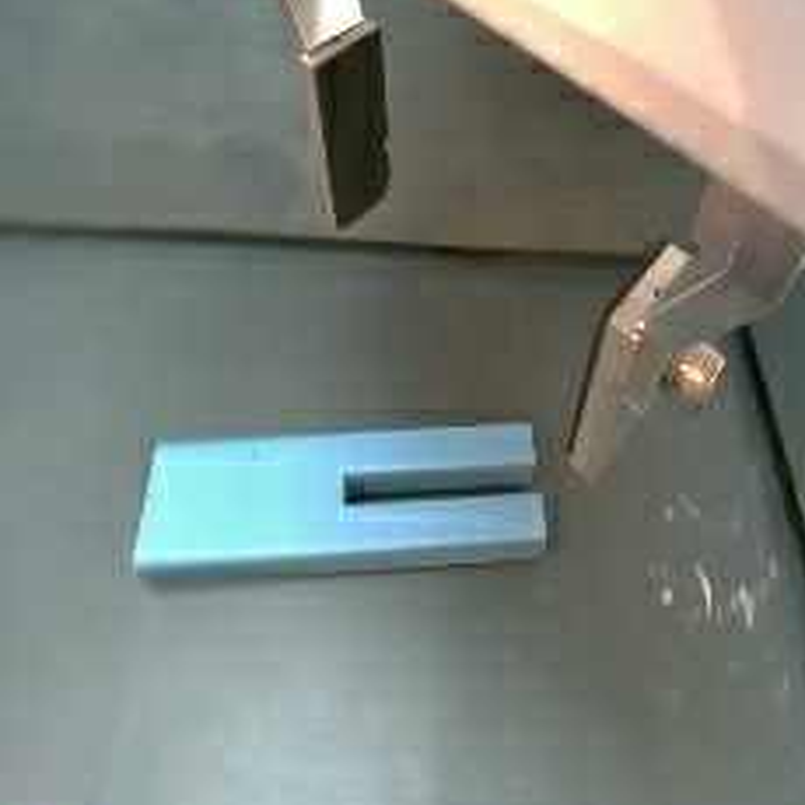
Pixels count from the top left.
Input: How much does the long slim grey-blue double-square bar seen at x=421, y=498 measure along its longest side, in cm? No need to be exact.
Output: About 15 cm.
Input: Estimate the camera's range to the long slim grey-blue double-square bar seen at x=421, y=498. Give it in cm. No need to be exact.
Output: About 22 cm.
